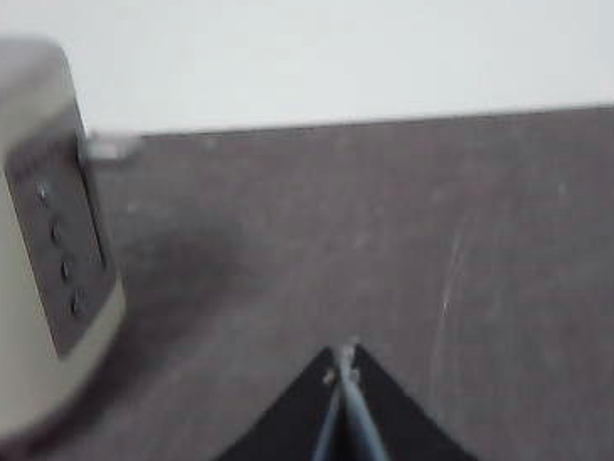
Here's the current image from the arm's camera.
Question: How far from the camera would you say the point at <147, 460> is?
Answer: 368 mm.

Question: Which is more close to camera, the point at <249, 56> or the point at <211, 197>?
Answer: The point at <211, 197>.

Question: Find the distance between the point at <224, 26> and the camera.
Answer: 748 mm.

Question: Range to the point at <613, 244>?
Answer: 507 mm.

